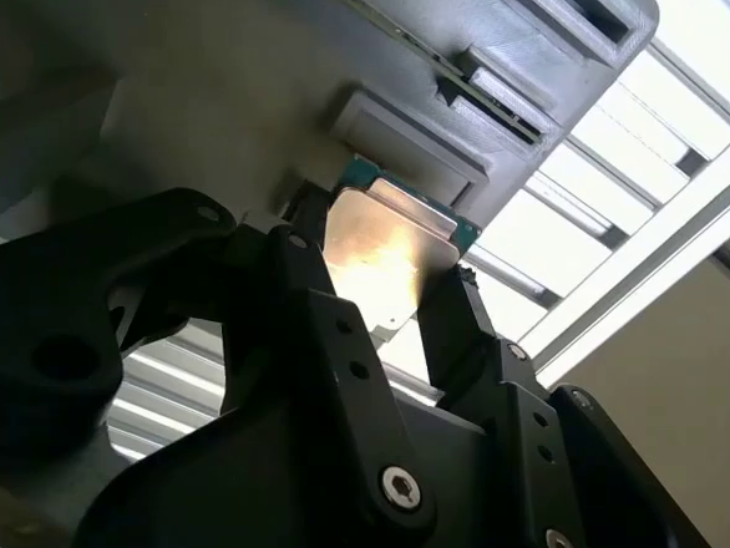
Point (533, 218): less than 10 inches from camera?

Yes.

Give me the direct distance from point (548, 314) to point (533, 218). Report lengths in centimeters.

approx 5.4 centimeters

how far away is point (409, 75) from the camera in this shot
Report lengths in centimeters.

It's roughly 16.8 centimeters from the lens.

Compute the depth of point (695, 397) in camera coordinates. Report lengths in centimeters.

It's about 53.3 centimeters away.

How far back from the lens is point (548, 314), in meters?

Roughly 0.235 meters from the viewpoint.

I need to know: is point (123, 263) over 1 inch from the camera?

Yes.

